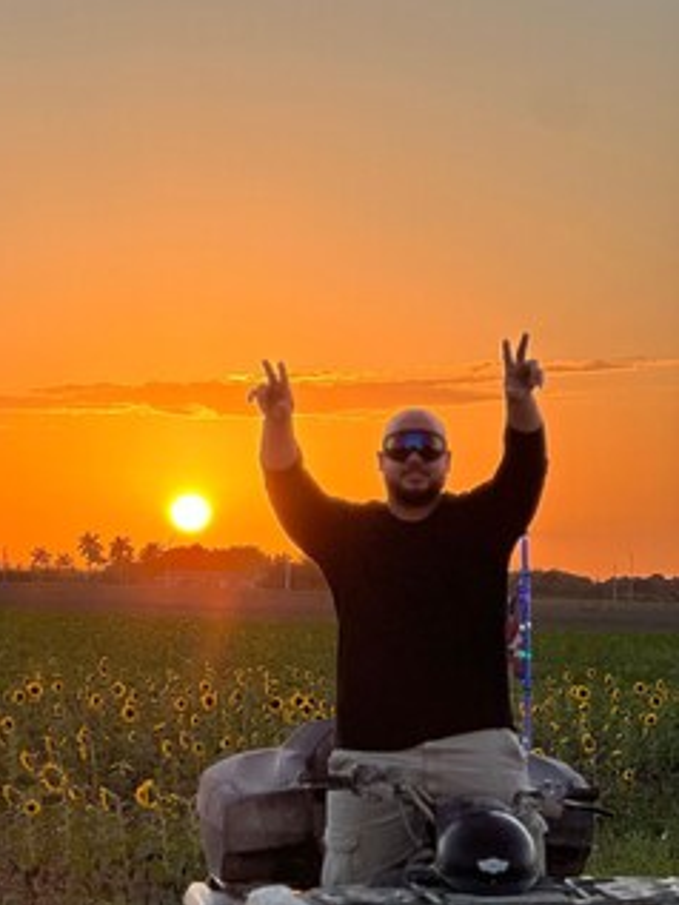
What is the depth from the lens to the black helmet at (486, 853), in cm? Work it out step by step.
Opposite edges: (435, 847), (537, 847)
Real size parallel to the image plane: about 26.3 cm
Apparent size = 537 - 435 = 102 px
Focal length: about 2710 px
Distance from the camera = focal length * real size / apparent size = 2710 * 26.3 / 102 = 698.8 cm
